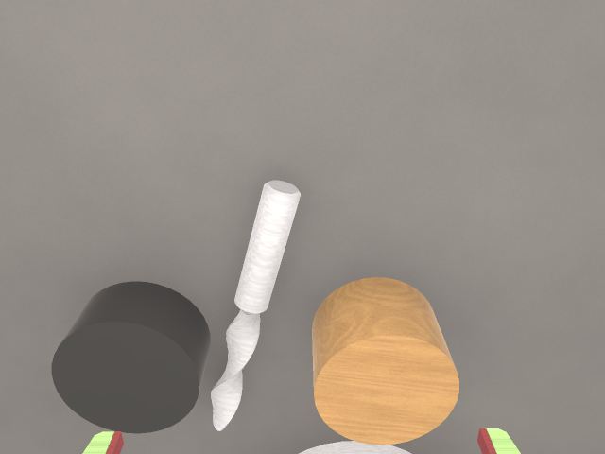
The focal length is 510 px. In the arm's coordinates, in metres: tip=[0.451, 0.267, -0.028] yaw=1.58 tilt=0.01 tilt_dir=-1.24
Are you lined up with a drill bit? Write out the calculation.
Drill bit: pixel (254, 291)
Going straight down, the gripper lands at: (300, 331)
Error right in the picture: about -0.016 m
Error up in the picture: about 0.026 m
Picture right, in the arm's axes = (cos(yaw), sin(yaw)) = (cos(1.58), sin(1.58)) = (-0.009, 1.000)
Picture up, in the arm's axes = (-sin(yaw), cos(yaw)) = (-1.000, -0.009)
Move = error right * picture right + error up * picture up = -0.016 * (-0.009, 1.000) + 0.026 * (-1.000, -0.009) = (-0.026, -0.016) m
Target = tip + move = (0.451, 0.267) + (-0.026, -0.016) = (0.425, 0.251) m
Distance to move = sqrt((-0.026)^2 + (-0.016)^2) = 0.031 m
Lined up (within 0.02 m)? 0.031 >= 0.02, so no
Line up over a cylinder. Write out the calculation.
Cylinder: pixel (381, 363)
Going straight down, the gripper lands at: (300, 331)
Error right in the picture: about 0.025 m
Error up in the picture: about 0.014 m, after correcting for the viewing angle (in raw pixels, the point is below the landing spot)
Picture right, in the arm's axes = (cos(yaw), sin(yaw)) = (cos(1.58), sin(1.58)) = (-0.009, 1.000)
Picture up, in the arm's axes = (-sin(yaw), cos(yaw)) = (-1.000, -0.009)
Move = error right * picture right + error up * picture up = 0.025 * (-0.009, 1.000) + 0.014 * (-1.000, -0.009) = (-0.014, 0.025) m
Target = tip + move = (0.451, 0.267) + (-0.014, 0.025) = (0.437, 0.292) m
Distance to move = sqrt((-0.014)^2 + 0.025^2) = 0.029 m
Lined up before the move (within 0.02 m)? 0.029 >= 0.02, so no
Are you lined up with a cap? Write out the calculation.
Cap: pixel (133, 358)
Going straight down, the gripper lands at: (300, 331)
Error right in the picture: about -0.055 m
Error up in the picture: about 0.009 m, after correcting for the viewing angle (in raw pixels, the point is below the landing spot)
Picture right, in the arm's axes = (cos(yaw), sin(yaw)) = (cos(1.58), sin(1.58)) = (-0.009, 1.000)
Picture up, in the arm's axes = (-sin(yaw), cos(yaw)) = (-1.000, -0.009)
Move = error right * picture right + error up * picture up = -0.055 * (-0.009, 1.000) + 0.009 * (-1.000, -0.009) = (-0.009, -0.055) m
Target = tip + move = (0.451, 0.267) + (-0.009, -0.055) = (0.442, 0.212) m
Distance to move = sqrt((-0.009)^2 + (-0.055)^2) = 0.056 m
Lined up (within 0.02 m)? 0.056 >= 0.02, so no
